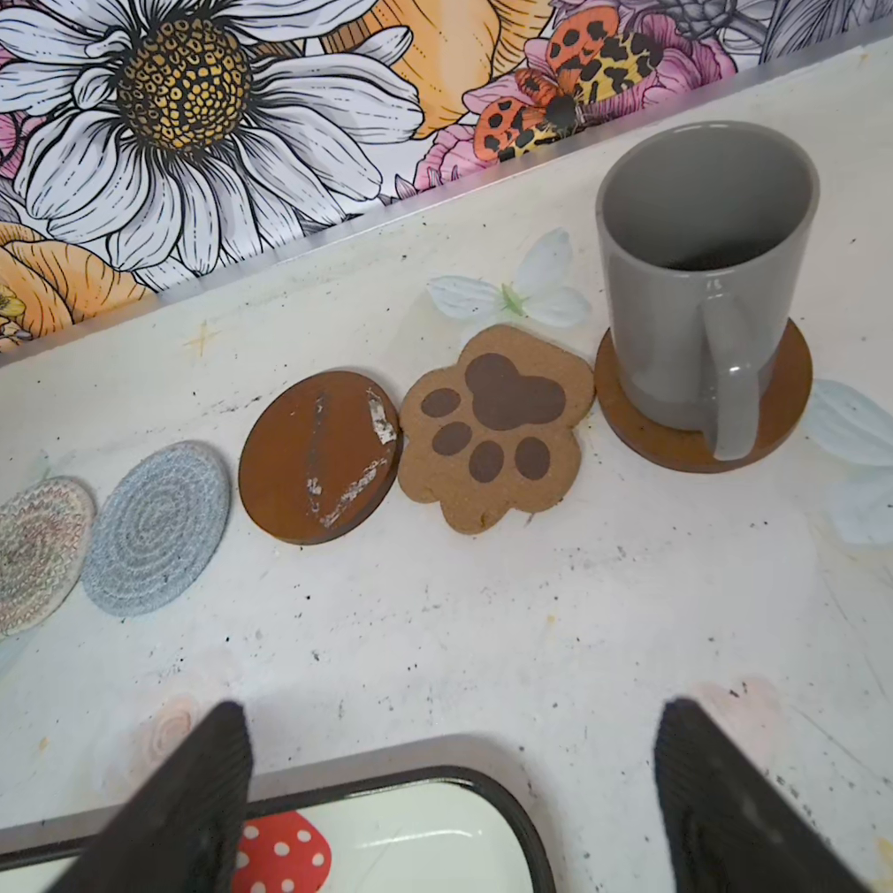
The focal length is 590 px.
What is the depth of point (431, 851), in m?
0.255
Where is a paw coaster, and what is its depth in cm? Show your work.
Location: (489, 415)
Edge pixels: (450, 526), (536, 338)
Span in the image = √((536 − 450)² + (526 − 338)²) = 207 px
True span ≈ 12.0 cm
Distance from the camera = focal length × true span ÷ span in the image = 590 × 12.0 ÷ 207 = 34.2 cm
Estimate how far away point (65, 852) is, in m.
0.290
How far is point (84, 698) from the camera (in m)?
0.348
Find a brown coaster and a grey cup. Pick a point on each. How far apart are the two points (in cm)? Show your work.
Brown coaster: at (318, 456), depth ≈ 37.1 cm
Grey cup: at (707, 198), depth ≈ 27.0 cm
Gap across the image ≈ 23.3 cm
Depth gap = 37.1 − 27.0 = 10.1 cm
Distance = √(gap across the image² + depth gap²) = √(23.3² + 10.1²) = 25.4 cm
